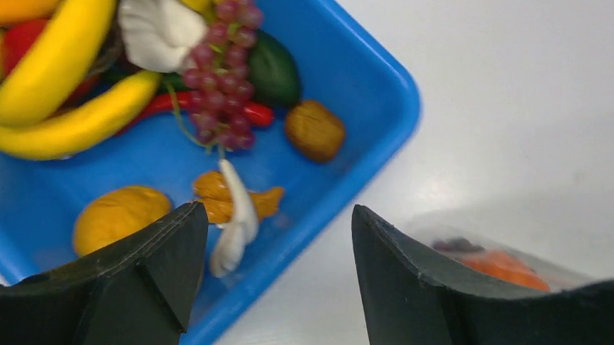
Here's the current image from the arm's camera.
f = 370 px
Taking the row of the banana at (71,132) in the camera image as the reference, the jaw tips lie below it.
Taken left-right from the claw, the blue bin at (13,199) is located 20.7 cm to the left.
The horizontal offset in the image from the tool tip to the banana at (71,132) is 18.2 cm to the left.
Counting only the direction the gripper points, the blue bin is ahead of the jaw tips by 7.3 cm.
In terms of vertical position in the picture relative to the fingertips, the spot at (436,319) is further down.
